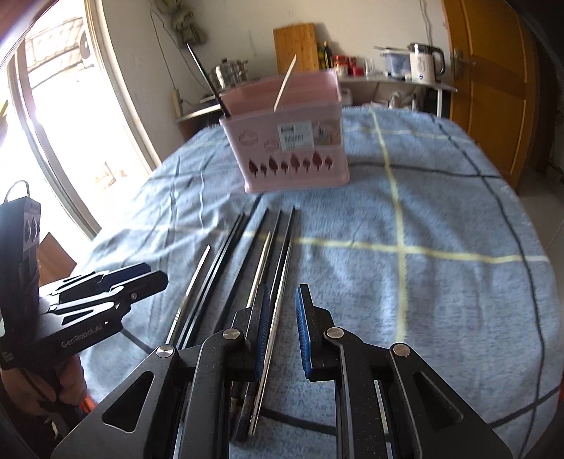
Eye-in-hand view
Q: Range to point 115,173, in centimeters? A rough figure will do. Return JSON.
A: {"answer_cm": 303}
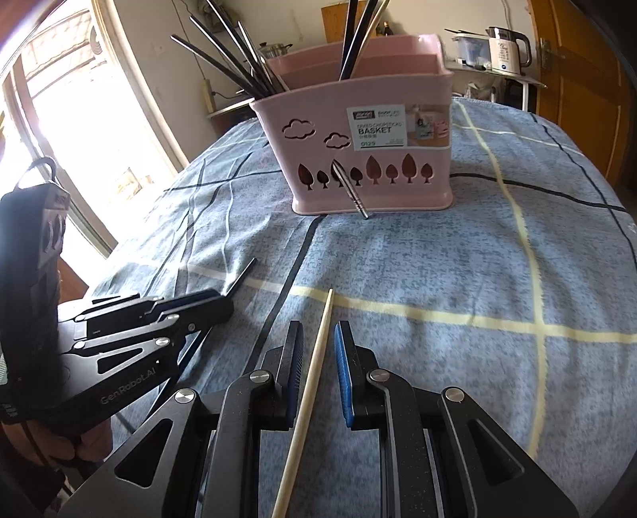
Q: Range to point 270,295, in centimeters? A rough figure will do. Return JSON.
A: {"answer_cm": 17}
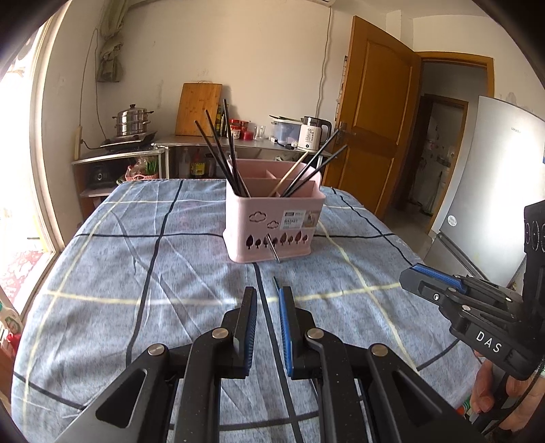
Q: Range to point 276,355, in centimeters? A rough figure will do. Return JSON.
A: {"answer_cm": 20}
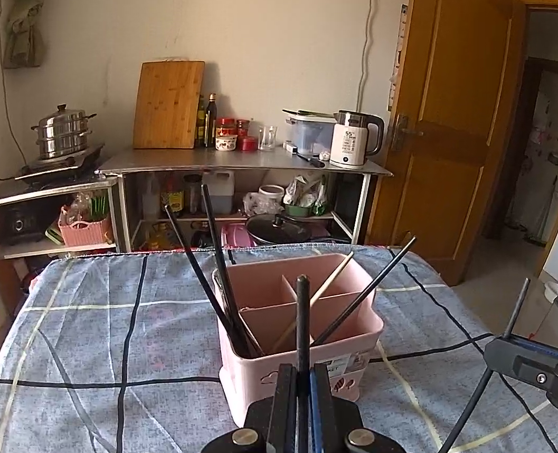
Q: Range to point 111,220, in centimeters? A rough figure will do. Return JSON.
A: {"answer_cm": 118}
